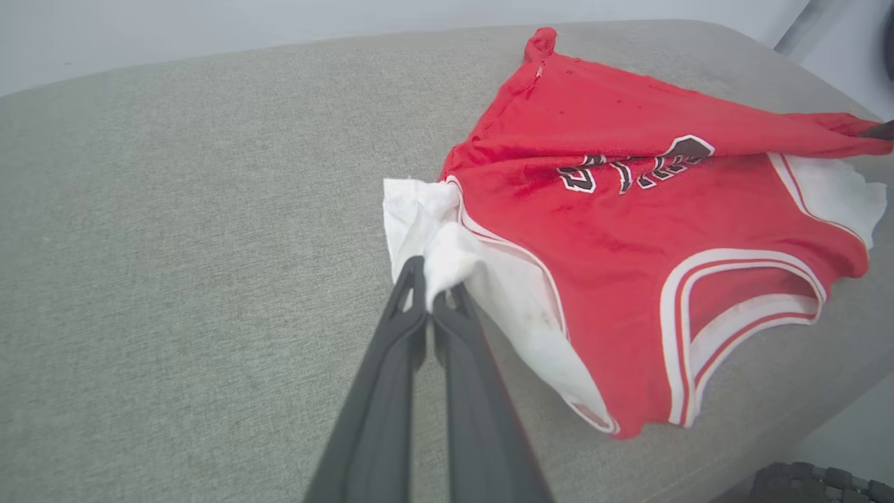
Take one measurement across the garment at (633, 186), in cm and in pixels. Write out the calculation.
True span ≈ 28.9 cm
Endpoints: (517, 71), (772, 325)
Apparent span = √((772 - 517)² + (325 - 71)²) = 360 px
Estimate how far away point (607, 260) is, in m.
0.22
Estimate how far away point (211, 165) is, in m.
0.25
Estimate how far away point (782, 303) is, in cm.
22.2
